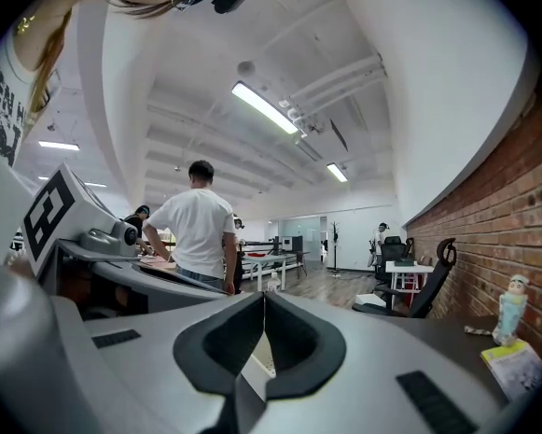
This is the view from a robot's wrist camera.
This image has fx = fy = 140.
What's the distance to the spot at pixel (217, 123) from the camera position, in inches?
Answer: Roughly 100.7 in.
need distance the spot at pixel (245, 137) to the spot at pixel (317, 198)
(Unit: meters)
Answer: Approximately 3.552 m.
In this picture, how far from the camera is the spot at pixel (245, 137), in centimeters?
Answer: Somewhere near 308.9 cm.
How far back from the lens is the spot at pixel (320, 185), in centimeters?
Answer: Roughly 540.2 cm.
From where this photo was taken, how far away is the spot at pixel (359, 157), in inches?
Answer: I'd say 124.6 in.
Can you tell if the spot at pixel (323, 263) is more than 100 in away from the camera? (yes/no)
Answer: yes
